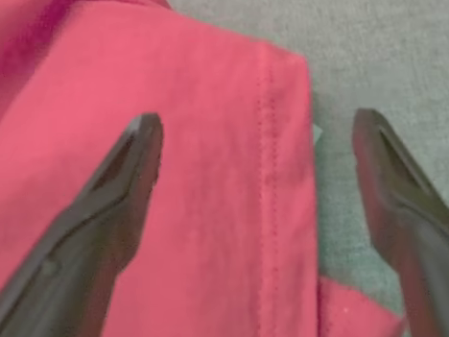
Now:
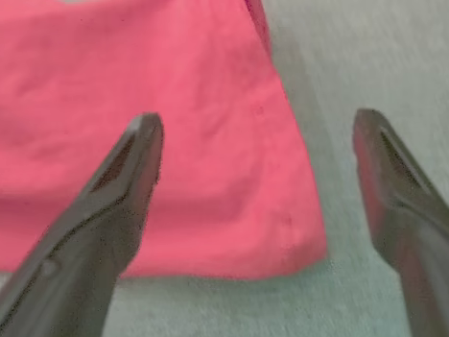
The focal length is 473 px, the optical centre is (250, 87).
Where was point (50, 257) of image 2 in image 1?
on the gripper
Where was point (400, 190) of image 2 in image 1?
on the gripper
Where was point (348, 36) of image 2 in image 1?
out of view
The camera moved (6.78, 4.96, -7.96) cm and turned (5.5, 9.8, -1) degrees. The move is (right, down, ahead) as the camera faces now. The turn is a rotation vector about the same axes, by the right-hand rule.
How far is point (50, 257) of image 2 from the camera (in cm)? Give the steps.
In image 1: it moves with the camera, so can't triangulate
Depth by eye ≈ 7.2 cm
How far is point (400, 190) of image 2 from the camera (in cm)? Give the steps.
In image 1: it moves with the camera, so can't triangulate
Depth by eye ≈ 8.7 cm
